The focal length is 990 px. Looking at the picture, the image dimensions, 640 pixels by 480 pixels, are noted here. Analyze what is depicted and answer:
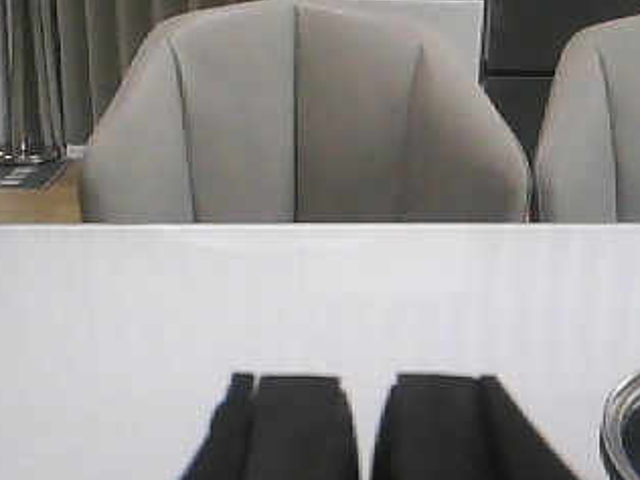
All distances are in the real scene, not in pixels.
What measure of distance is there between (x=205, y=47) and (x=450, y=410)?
3.544 ft

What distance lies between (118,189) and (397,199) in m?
0.323

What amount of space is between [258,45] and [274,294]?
52.3 cm

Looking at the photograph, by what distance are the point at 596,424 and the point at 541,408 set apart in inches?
1.28

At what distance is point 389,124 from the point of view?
1.163 meters

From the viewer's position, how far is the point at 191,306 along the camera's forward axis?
0.702 meters

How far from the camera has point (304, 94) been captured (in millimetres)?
1191

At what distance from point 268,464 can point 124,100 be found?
3.402 ft

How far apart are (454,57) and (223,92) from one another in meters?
0.277

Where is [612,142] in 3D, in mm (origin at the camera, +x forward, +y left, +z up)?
(1178, -351, 117)

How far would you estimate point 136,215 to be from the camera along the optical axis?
1077mm

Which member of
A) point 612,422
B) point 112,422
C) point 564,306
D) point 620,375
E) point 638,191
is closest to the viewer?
point 612,422

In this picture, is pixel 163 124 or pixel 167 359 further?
pixel 163 124

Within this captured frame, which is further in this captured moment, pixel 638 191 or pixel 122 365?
pixel 638 191

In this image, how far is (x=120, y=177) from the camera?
1062mm

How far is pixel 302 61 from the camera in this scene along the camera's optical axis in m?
1.193

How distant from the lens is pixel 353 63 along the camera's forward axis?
3.857 ft

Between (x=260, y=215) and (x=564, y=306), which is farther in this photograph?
(x=260, y=215)

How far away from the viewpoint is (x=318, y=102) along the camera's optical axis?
118.5 cm

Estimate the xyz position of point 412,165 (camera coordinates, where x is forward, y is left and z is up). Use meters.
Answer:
(1.152, -0.108, 0.087)

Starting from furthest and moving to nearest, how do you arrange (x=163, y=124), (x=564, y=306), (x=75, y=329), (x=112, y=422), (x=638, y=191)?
(x=638, y=191) → (x=163, y=124) → (x=564, y=306) → (x=75, y=329) → (x=112, y=422)

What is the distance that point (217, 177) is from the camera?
3.799ft

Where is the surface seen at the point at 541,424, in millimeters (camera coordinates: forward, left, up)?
(552, -123, -102)
